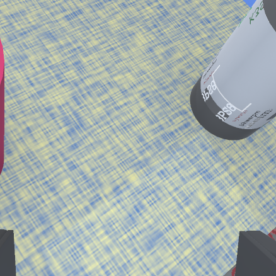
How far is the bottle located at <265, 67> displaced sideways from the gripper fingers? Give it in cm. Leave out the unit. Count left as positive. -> -6.3
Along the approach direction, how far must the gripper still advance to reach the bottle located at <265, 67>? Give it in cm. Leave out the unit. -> 2.3
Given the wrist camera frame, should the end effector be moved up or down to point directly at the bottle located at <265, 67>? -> up
